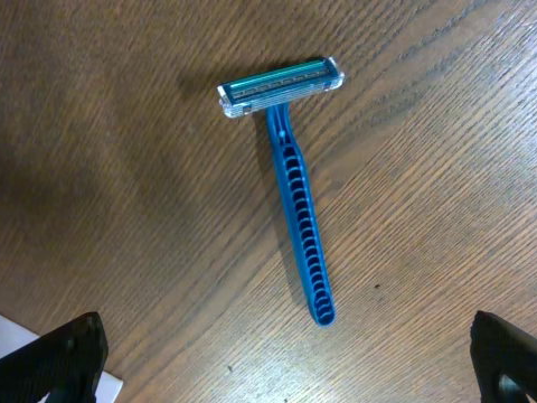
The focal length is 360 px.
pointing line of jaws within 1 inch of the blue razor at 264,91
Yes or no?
no
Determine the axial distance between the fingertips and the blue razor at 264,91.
about 5.1 centimeters
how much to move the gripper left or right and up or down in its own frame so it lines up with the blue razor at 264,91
left: 0.5 centimeters, then up: 5.4 centimeters
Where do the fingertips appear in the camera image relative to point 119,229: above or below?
below
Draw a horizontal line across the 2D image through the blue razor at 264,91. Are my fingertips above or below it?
below
